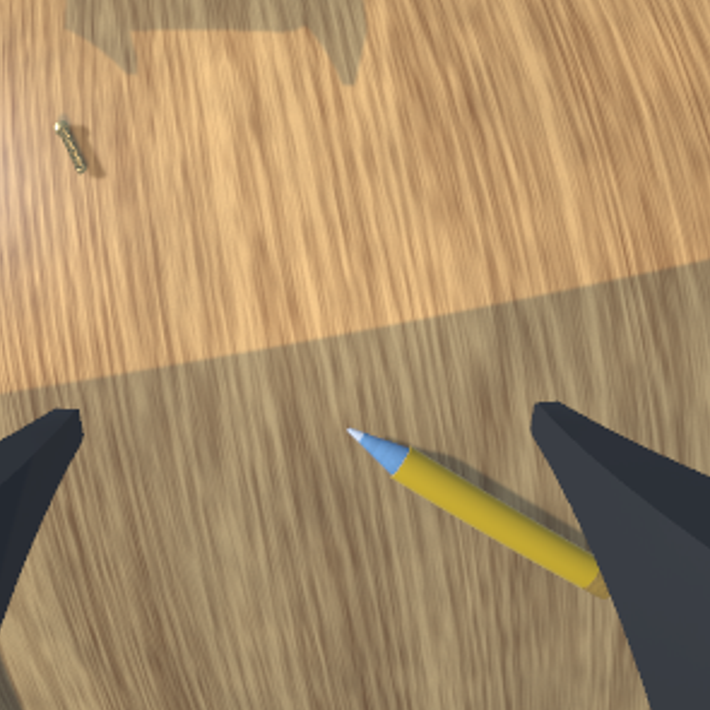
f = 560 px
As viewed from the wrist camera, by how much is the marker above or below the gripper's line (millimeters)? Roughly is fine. 89 down
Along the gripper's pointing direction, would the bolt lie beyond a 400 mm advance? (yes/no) No
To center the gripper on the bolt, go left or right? left
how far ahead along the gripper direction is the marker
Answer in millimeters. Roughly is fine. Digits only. 78
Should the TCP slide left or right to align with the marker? right
